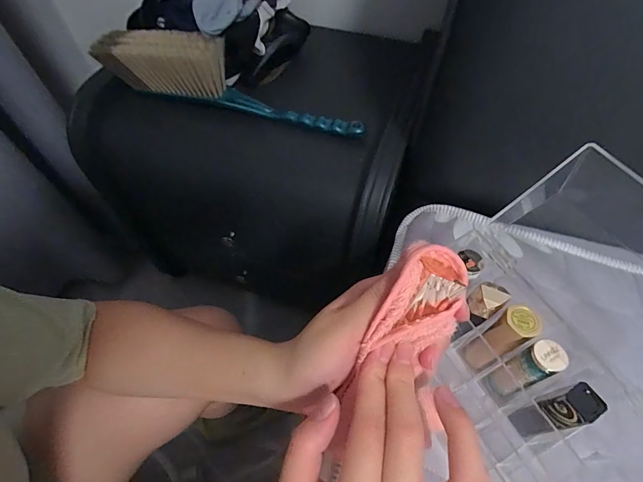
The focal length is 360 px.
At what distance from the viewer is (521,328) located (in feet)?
0.83

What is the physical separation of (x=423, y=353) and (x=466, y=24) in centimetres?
31.9

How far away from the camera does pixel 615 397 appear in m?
0.30

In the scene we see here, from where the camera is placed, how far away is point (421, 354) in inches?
7.49

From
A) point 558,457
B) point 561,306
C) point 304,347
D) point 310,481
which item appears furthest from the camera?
point 561,306

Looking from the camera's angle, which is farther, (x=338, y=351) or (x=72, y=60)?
(x=72, y=60)

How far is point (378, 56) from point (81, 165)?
1.889 ft

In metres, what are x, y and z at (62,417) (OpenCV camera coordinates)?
(-0.256, 0.174, 0.356)

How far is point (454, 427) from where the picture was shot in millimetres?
158

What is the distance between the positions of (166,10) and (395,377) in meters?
0.68

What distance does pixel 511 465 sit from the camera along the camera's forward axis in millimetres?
277

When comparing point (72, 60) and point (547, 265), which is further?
point (72, 60)

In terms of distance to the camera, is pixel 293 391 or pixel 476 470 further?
pixel 293 391

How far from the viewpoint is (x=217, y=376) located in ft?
0.80

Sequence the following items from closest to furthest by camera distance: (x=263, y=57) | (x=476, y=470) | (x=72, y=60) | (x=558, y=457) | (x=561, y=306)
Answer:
(x=476, y=470) → (x=558, y=457) → (x=561, y=306) → (x=263, y=57) → (x=72, y=60)

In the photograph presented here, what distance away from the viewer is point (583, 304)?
0.35 m

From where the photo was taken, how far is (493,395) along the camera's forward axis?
12.23 inches

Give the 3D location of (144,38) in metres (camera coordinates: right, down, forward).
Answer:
(-0.249, -0.285, 0.507)

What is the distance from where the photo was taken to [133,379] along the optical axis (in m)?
0.29

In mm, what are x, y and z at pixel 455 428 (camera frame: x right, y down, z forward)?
(59, 82, 158)

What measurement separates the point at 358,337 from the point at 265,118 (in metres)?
0.44

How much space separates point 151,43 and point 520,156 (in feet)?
1.66

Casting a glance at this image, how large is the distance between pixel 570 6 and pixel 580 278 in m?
0.26
